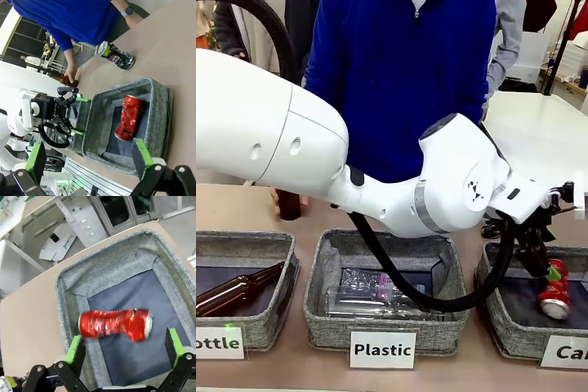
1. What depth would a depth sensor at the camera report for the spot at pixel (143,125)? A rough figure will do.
Along the camera's viewing axis, the spot at pixel (143,125) is 43 centimetres out.
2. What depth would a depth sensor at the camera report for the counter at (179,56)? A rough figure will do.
Along the camera's viewing axis, the counter at (179,56) is 39 centimetres out.
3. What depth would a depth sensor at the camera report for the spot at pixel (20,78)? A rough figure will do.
Along the camera's viewing axis, the spot at pixel (20,78) is 214 centimetres out.
